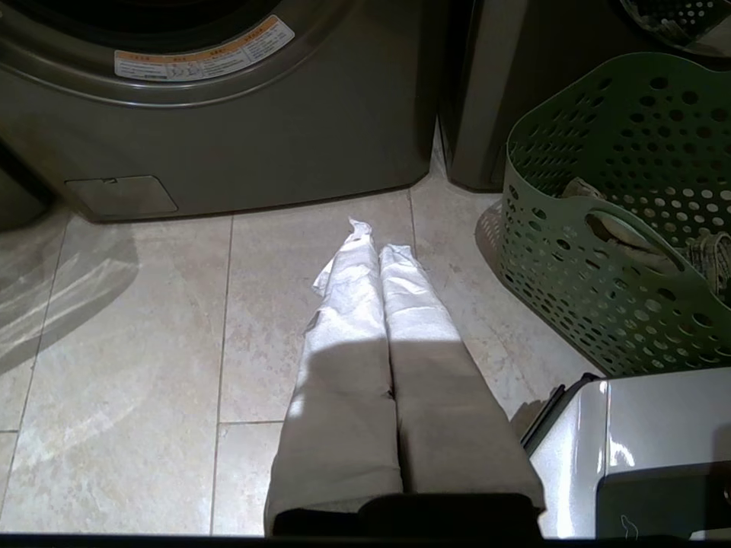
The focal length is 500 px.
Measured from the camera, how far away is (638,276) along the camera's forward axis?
0.532 meters

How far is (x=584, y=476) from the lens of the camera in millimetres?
486

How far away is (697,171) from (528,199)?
0.291 meters

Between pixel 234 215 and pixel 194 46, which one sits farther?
pixel 234 215

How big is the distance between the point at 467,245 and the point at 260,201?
0.371m

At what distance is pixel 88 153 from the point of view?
0.717m

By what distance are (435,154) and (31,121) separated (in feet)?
2.157

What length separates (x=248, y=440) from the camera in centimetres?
74.6

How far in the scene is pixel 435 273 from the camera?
855 mm

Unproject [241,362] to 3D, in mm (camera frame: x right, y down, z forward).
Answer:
(-203, 145, 798)

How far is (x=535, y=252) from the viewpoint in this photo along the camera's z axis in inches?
25.95

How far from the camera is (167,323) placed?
0.828 m

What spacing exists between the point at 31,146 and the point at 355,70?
48.2 centimetres

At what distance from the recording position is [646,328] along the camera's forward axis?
1.949ft

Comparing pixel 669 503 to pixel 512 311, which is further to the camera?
pixel 512 311

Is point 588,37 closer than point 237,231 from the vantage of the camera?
Yes

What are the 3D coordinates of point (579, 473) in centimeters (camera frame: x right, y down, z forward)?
(20.3, 19.2, 48.7)
